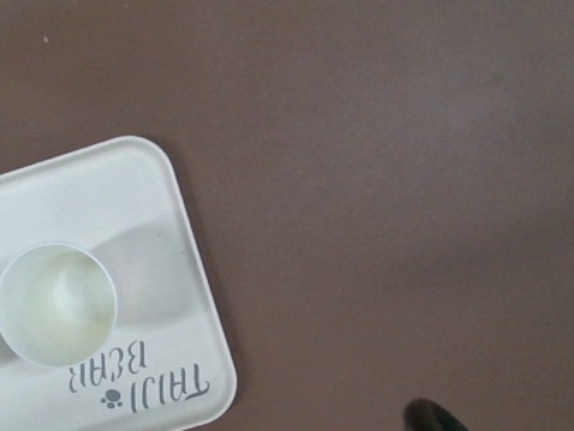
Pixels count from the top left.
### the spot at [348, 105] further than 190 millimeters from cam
Yes

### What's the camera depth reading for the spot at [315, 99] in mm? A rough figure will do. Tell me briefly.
Looks like 420 millimeters.

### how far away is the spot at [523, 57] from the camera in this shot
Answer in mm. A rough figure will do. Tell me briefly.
Around 437 millimeters.

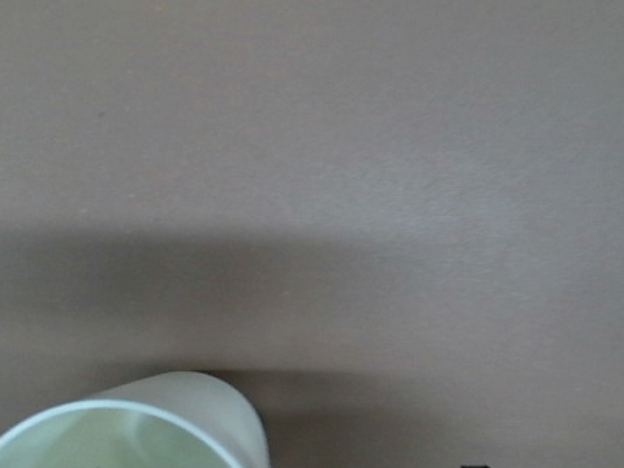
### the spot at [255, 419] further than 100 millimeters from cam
Yes

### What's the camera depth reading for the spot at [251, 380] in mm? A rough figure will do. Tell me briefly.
Looks like 212 millimeters.

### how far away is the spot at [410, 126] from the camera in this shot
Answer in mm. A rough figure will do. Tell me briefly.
Around 214 millimeters.

